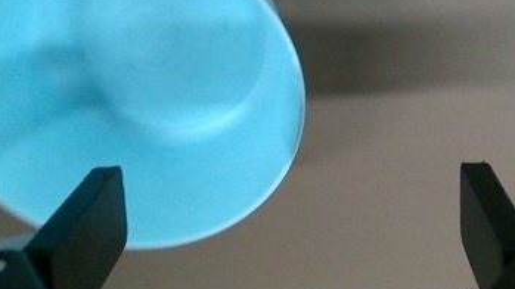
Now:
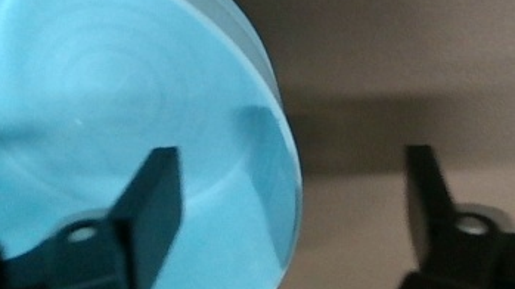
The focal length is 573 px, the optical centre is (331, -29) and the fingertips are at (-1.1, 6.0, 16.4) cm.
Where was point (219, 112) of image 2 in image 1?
[239, 55]
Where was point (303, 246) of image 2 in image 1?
[304, 158]
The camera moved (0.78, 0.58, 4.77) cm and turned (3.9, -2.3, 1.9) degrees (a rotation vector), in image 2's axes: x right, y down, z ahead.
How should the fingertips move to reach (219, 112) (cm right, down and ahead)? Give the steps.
Same point in image 1: (239, 55)
Lens distortion: small
Corrected for the turn = (239, 55) rotated by (-3.9, 2.3, -1.9) degrees = (265, 97)
Shift in x = 265 - 219 = 46 px
Pixels from centre = 265 - 331 = -66 px
Depth = (focal length * move right - pixels from centre * move ahead) / shift = (573 * 0.78 - (-66) * 4.77) / 46 = (446.94 - (-314.82)) / 46 = 761.76 / 46 = 16.6 cm
Right of the camera = (x - centre x) * depth / focal length = (219 - 331) * 16.6 / 573 = -3.2 cm
Down from the camera = (y - centre y) * depth / focal length = (112 - (-29)) * 16.6 / 573 = 4.1 cm
Offset = (right, down, depth) - fingertips = (-3.2, 4.1, 16.6) - (-1.1, 6.0, 16.4) = (-2.1, -1.9, 0.2) cm
If I closed now, would that point be between the fingertips? no
